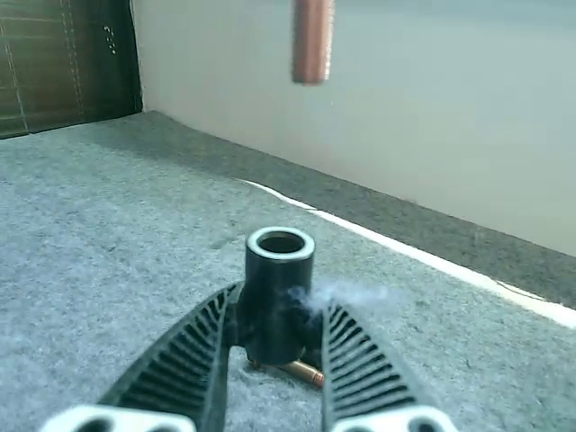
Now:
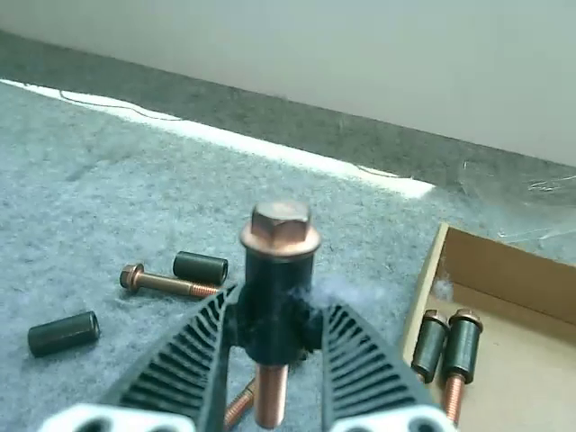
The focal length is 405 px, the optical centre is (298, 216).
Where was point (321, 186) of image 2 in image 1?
[455, 295]
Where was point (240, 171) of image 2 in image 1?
[370, 265]
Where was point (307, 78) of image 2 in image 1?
[442, 187]
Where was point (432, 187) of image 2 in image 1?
out of view
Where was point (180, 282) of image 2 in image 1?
[303, 365]
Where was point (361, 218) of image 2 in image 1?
[502, 338]
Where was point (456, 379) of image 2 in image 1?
out of view
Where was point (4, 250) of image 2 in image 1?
[149, 301]
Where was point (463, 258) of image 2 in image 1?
out of view
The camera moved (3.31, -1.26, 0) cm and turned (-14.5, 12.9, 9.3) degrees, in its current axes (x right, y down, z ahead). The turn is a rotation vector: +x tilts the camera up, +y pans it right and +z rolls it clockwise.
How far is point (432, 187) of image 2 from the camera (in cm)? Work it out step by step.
In image 1: out of view, so can't triangulate
Estimated depth ≈ 38.4 cm
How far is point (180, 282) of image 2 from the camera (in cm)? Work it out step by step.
In image 1: (303, 365)
Lens distortion: small
Without the rotation = (303, 365) rotated by (14.5, -12.9, -9.3) degrees = (228, 263)
Shift in x = 228 - 180 = 48 px
Pixels from centre = 228 - 298 = -70 px
Depth = (focal length · move right - pixels from centre · move ahead) / shift = (405 · 3.31 - (-70) · 0) / 48 = (1340.55 - 0) / 48 = 1340.55 / 48 = 27.9 cm
